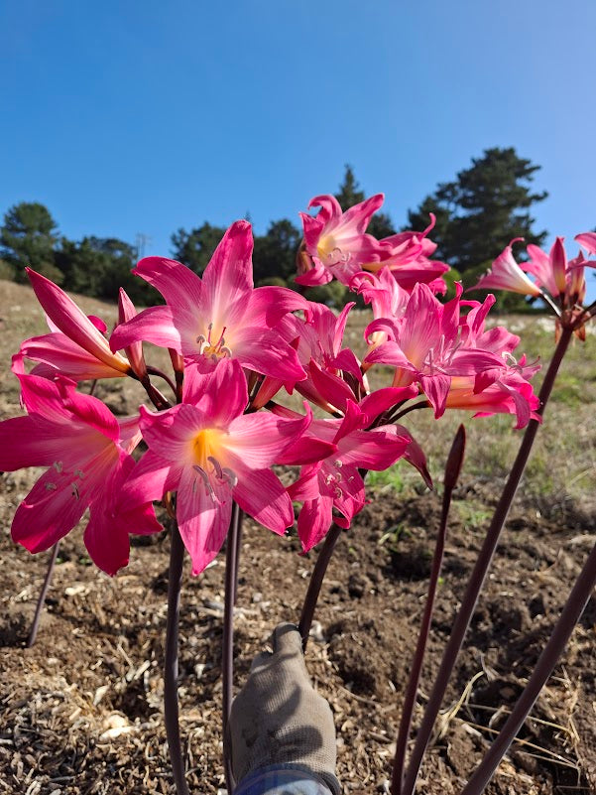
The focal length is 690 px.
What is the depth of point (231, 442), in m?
0.41
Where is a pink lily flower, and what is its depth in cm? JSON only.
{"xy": [215, 459], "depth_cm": 40.7}
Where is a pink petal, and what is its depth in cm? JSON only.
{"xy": [66, 358], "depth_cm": 42.5}
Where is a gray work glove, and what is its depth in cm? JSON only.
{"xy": [283, 715], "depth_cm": 51.2}
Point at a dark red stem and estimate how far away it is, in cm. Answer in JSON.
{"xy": [229, 634], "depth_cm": 56.4}
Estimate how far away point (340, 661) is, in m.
0.82
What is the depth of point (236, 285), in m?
0.42
